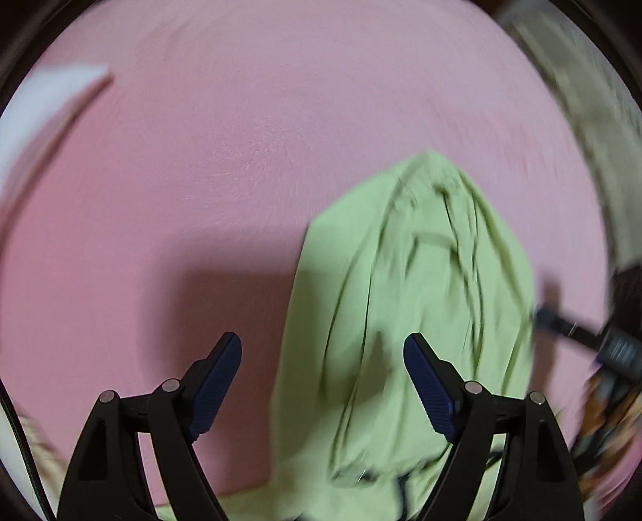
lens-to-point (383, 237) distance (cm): 13.4
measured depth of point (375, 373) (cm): 12.6
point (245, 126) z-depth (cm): 12.7
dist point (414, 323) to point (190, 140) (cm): 17.3
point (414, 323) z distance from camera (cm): 13.3
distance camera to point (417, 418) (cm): 12.9
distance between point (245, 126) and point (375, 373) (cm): 16.3
